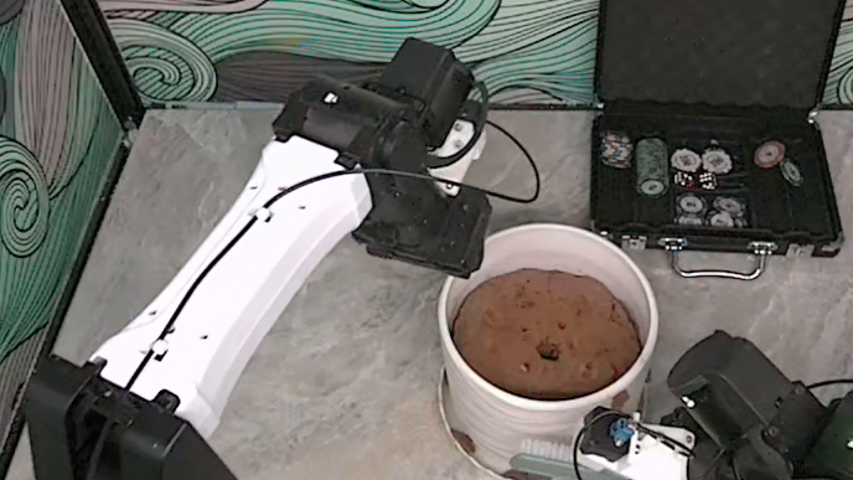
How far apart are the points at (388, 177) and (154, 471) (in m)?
0.223
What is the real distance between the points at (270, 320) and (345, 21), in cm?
71.9
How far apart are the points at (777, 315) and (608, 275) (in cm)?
24.4
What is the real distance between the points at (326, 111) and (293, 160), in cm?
4.0
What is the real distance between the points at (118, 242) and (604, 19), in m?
0.656
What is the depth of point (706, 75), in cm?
116.6
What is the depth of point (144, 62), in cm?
121.5
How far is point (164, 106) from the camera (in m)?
1.252
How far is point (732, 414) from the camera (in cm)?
60.4
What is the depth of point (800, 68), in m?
1.147
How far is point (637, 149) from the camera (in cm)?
114.8
